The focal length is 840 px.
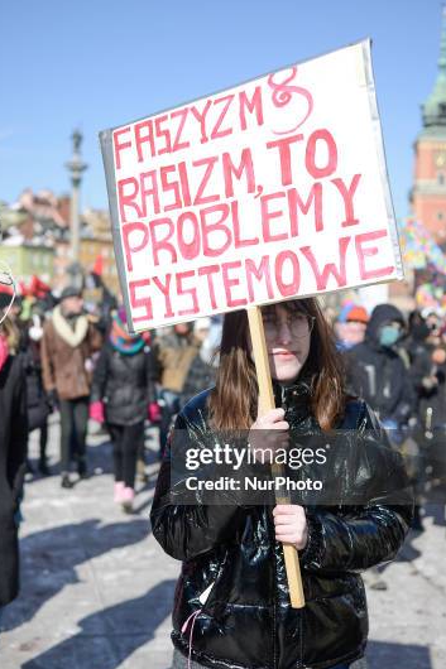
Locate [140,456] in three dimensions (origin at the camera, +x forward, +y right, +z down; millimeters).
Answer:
(8752, -857, 1272)

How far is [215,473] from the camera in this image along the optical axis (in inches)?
87.8

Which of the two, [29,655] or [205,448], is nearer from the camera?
[205,448]

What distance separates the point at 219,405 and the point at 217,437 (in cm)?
10

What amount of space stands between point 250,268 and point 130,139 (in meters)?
0.58

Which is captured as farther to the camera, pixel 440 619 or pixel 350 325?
pixel 350 325

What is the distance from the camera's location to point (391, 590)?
18.2 ft

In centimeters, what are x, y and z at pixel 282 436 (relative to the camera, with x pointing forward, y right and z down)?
(215, 15, 26)

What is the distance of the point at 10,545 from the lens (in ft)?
11.8

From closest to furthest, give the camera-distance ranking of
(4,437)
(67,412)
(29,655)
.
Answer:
(4,437) < (29,655) < (67,412)

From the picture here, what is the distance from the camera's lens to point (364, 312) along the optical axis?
7.17 metres

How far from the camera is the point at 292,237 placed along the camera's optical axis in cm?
232

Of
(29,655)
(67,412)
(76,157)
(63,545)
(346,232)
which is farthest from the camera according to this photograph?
(76,157)

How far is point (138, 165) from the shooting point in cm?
255

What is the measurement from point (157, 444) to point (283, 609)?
9282 mm

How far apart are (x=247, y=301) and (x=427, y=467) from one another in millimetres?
5731

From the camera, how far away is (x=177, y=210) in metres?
2.49

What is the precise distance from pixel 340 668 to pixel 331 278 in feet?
3.46

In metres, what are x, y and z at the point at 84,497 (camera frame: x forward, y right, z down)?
(8.09, -1.34, 1.58)

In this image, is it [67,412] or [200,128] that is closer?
[200,128]

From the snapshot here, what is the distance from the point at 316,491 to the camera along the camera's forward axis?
88.9 inches

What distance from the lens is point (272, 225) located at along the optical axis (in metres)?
2.34

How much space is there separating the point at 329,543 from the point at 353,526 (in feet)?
0.34
